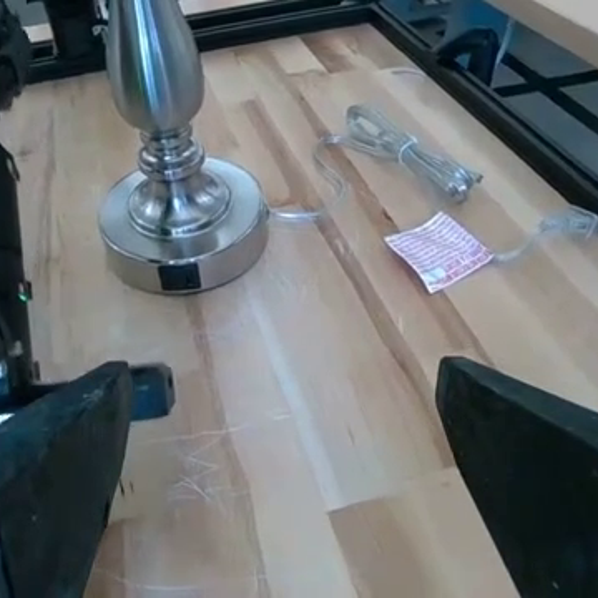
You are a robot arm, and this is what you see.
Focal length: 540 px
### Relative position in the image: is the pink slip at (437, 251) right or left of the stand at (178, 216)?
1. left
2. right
2

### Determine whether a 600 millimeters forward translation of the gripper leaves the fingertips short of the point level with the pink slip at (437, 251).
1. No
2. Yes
1

